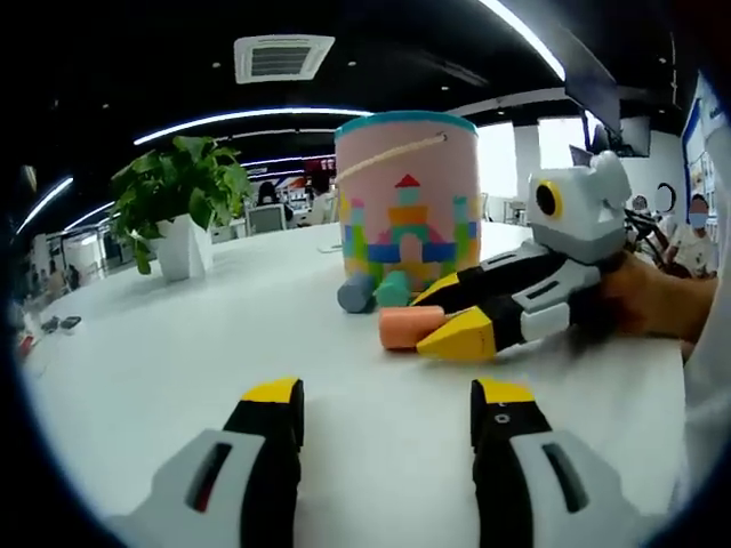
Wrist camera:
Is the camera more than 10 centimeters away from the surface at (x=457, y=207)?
Yes
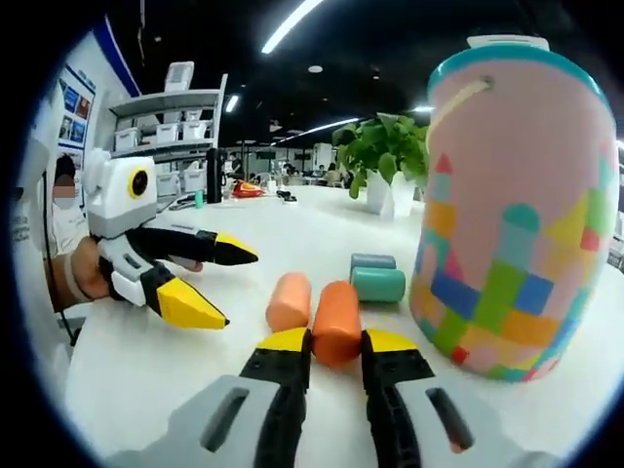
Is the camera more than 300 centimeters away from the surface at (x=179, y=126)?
No
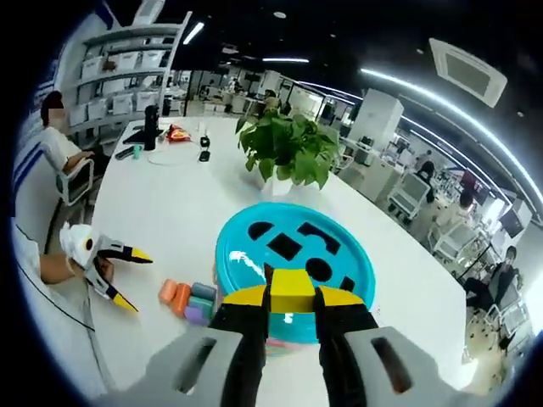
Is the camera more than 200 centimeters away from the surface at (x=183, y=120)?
No
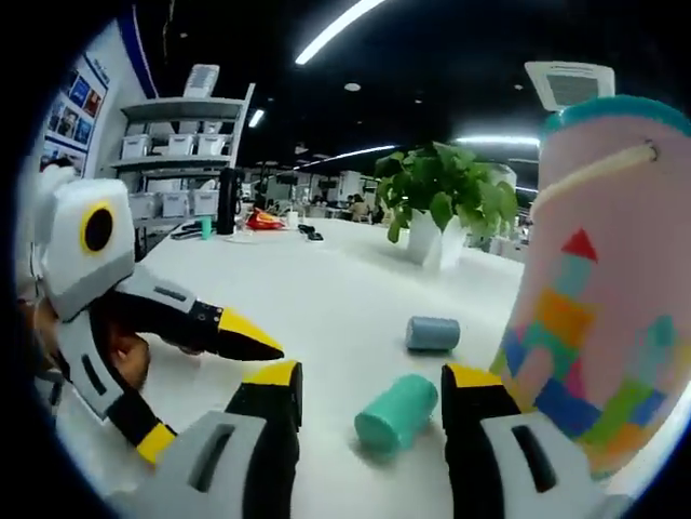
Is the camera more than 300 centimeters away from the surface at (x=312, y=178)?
Yes
